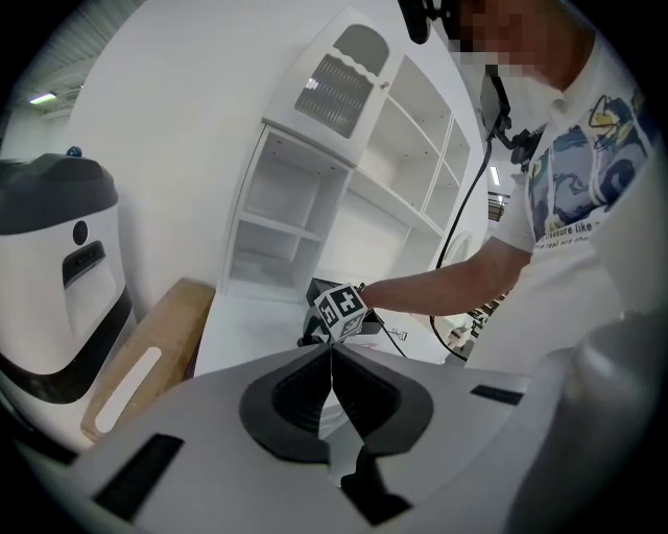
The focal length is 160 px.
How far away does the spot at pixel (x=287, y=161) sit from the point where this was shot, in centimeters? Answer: I'd say 53.2 cm.
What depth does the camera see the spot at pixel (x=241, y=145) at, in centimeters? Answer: Looks like 45.0 cm.
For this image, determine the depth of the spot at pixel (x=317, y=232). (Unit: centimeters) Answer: Close to 54.4 cm.
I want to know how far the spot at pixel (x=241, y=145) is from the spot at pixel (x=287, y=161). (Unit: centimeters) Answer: I get 18.8 cm.
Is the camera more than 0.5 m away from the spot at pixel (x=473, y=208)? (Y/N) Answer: Y.
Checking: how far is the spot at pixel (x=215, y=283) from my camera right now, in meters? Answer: Somewhere near 0.604 m.
